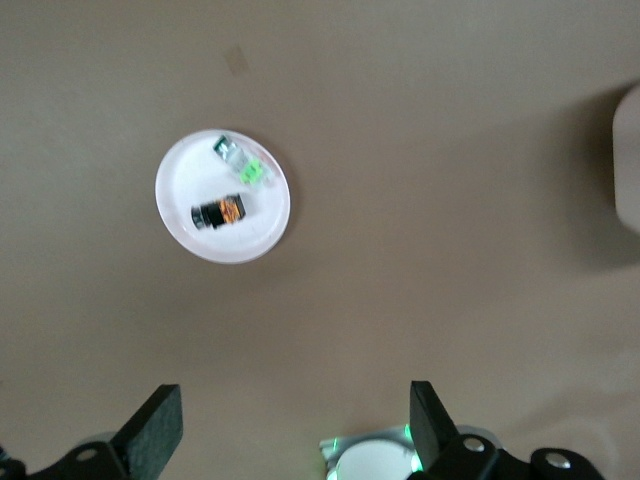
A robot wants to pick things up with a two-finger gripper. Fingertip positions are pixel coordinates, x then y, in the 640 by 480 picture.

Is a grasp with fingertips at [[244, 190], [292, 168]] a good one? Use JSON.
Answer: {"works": true}

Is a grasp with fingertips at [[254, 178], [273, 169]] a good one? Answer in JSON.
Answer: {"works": false, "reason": "too_narrow"}

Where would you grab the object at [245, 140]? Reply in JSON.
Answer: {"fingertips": [[232, 179], [253, 128]]}

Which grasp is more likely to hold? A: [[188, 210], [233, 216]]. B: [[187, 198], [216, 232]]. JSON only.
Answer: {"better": "B", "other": "finger_hits_object"}

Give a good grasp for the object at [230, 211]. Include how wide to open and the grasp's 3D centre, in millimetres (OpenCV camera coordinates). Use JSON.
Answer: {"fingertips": [[213, 191], [228, 228]], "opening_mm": 56, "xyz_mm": [-143, -47, 543]}

